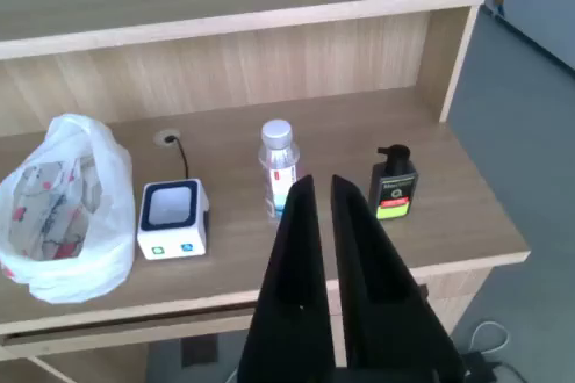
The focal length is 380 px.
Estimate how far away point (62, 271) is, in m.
0.517
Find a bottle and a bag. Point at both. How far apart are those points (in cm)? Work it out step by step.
Bottle: pixel (279, 150), depth ~ 49.3 cm
Bag: pixel (62, 209), depth ~ 67.3 cm
Offset in the image plane ~ 40.0 cm
Depth offset = 67.3 - 49.3 = 18.0 cm
Distance = sqrt(offset in the image plane**2 + depth offset**2) = sqrt(40.0**2 + 18.0**2) = 43.9 cm
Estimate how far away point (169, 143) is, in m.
0.798
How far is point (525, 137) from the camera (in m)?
1.964
